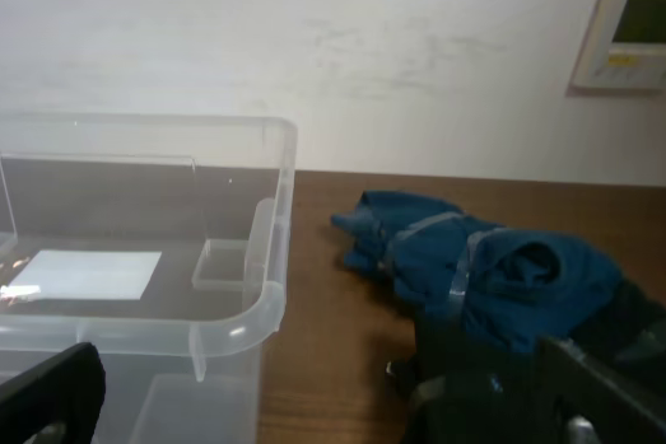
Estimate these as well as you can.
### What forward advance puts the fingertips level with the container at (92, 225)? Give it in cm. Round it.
About 32 cm

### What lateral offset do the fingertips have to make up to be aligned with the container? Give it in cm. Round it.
22 cm left

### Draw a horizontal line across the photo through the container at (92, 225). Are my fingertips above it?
No

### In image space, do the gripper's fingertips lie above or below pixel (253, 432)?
Above

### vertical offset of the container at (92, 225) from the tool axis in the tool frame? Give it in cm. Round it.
12 cm down

